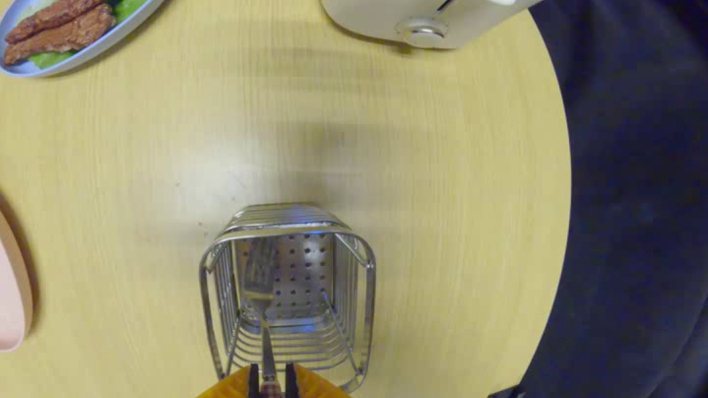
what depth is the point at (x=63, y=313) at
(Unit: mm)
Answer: 185 mm
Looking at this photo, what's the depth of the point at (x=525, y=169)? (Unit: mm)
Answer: 269 mm
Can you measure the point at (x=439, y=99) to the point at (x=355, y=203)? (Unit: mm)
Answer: 120 mm
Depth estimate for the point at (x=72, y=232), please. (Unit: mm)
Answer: 185 mm
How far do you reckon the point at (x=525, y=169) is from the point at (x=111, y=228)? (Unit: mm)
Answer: 365 mm
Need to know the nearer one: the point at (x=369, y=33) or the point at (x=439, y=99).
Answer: the point at (x=369, y=33)
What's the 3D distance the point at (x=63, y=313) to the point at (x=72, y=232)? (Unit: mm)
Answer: 102 mm
